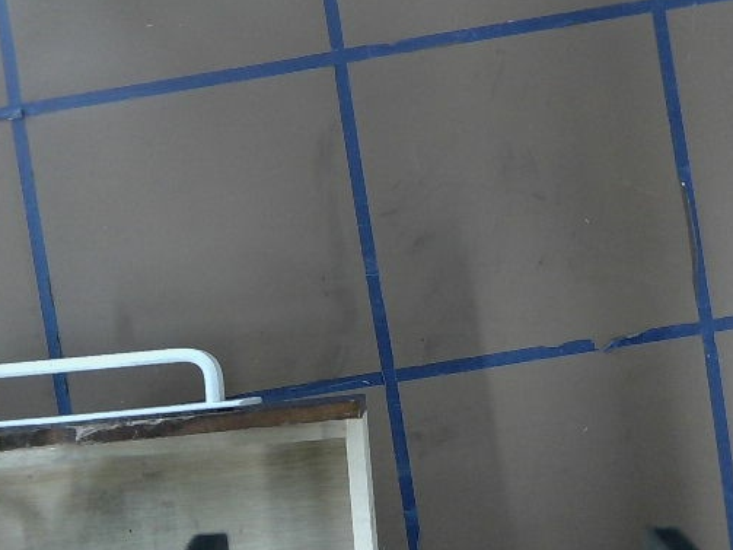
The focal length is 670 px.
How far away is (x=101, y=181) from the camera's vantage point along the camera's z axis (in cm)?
50.3

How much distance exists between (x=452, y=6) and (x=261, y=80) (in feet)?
0.491

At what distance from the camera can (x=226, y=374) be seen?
0.502 meters

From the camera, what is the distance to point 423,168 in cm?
49.6

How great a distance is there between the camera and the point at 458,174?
495 millimetres

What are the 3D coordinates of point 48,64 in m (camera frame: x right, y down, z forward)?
(-0.233, -0.154, 0.504)

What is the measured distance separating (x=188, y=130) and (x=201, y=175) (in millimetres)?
34

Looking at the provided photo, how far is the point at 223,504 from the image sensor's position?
0.383 metres

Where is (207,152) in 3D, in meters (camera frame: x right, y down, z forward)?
(-0.116, -0.090, 0.501)

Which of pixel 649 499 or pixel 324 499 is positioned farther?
pixel 649 499

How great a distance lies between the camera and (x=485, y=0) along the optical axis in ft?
1.623

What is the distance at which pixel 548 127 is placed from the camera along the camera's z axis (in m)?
0.493

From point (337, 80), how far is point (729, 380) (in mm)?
364

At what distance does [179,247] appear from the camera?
1.647ft

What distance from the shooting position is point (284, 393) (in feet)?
1.642

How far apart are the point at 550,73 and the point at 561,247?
12.7 cm

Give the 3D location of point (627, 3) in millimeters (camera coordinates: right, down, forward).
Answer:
(191, -198, 491)

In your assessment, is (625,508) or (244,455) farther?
(625,508)

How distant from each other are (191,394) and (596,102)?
368mm

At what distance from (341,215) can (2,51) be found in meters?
0.277

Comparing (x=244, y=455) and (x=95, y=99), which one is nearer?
(x=244, y=455)
